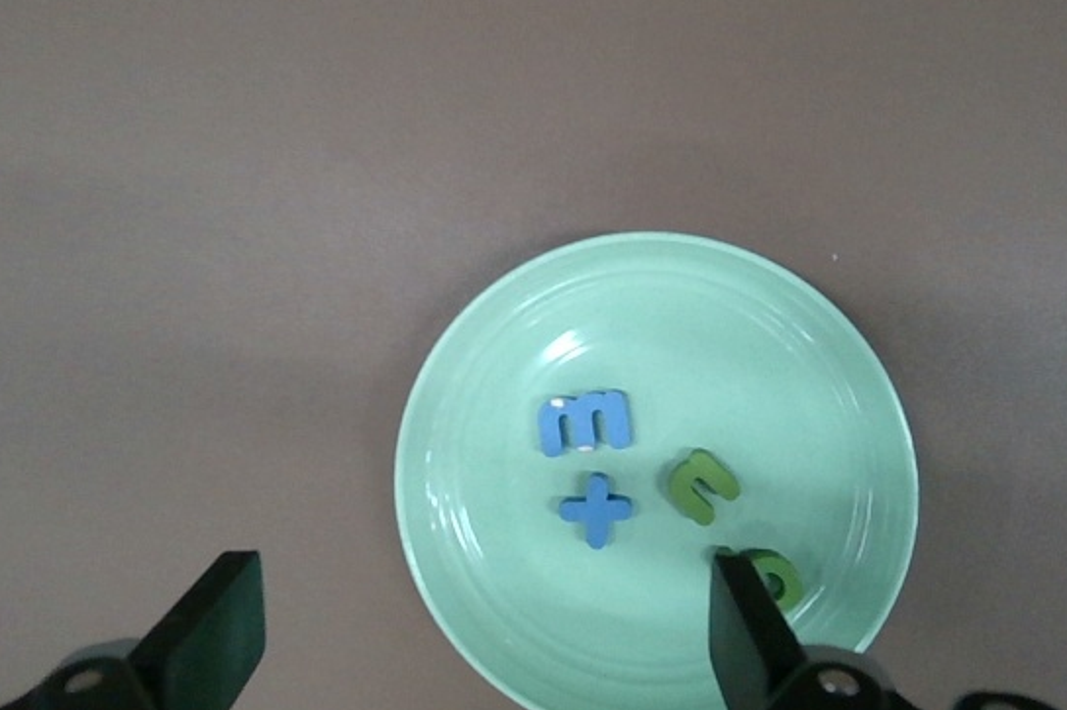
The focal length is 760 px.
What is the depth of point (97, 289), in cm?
34.8
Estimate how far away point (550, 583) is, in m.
0.320
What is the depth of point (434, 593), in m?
0.305
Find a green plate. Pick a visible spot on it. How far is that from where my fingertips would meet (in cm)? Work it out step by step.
Where the fingertips would meet: at (486, 596), depth ≈ 16.4 cm
Green plate: at (724, 340), depth ≈ 30.6 cm
Forward = object depth - fingertip depth = 30.6 - 16.4 = 14.2 cm
Right of the fingertips ≈ 8.7 cm
Down from the fingertips ≈ -4.9 cm
Distance = √(forward² + right² + down²) = √(14.2² + 8.7² + (-4.9)²) = 17.4 cm
